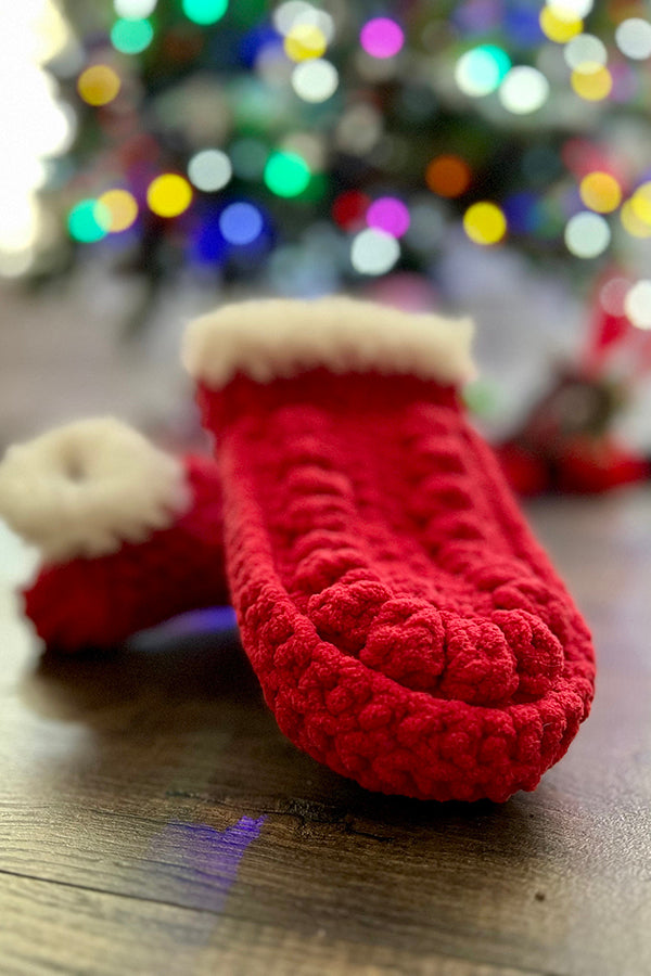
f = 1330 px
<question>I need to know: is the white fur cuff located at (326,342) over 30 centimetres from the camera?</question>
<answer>yes</answer>
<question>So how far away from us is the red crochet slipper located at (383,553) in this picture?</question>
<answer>~45.6 centimetres</answer>
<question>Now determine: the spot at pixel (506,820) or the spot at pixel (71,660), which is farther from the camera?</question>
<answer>the spot at pixel (71,660)</answer>
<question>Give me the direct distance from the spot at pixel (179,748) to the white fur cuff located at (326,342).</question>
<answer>~16.5 centimetres</answer>
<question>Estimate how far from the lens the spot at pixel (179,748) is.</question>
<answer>~46.0 centimetres</answer>
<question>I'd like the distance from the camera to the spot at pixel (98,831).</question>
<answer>~41.2 centimetres</answer>
